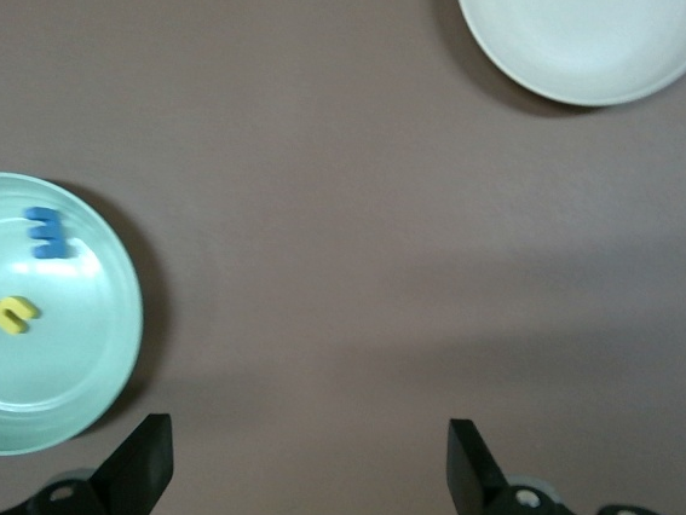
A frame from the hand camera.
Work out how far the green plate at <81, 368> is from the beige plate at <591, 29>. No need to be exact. 0.46 m
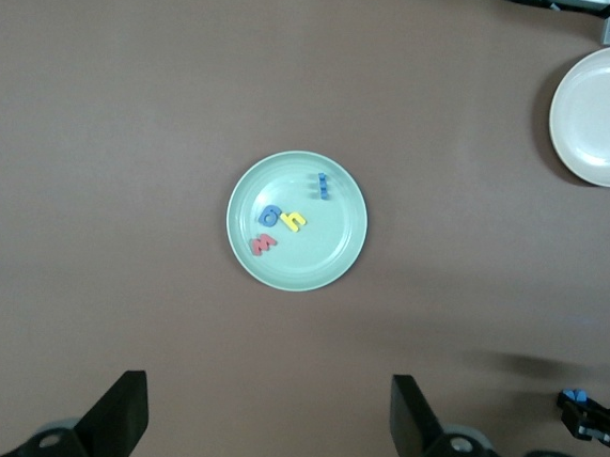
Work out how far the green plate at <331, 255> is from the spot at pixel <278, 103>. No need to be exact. 0.24 m
